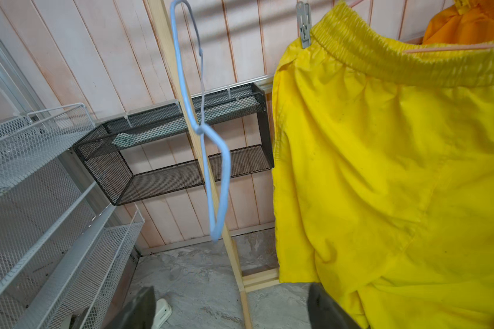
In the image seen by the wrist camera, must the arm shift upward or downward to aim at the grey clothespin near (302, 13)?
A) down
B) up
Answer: B)
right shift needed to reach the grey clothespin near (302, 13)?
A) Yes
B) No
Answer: A)
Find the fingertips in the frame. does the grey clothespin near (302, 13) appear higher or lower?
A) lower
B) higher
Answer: B)
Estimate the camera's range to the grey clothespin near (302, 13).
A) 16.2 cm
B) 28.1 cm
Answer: B)
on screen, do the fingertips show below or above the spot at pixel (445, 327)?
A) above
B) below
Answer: A)
